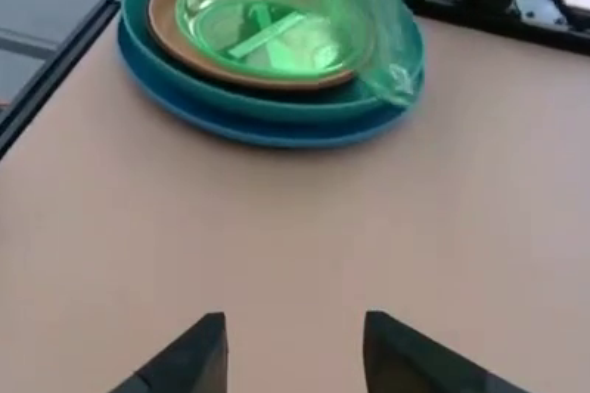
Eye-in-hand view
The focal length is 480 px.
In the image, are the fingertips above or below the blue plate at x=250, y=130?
below
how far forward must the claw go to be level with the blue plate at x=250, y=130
25.2 cm
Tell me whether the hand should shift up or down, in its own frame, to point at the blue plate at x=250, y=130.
up
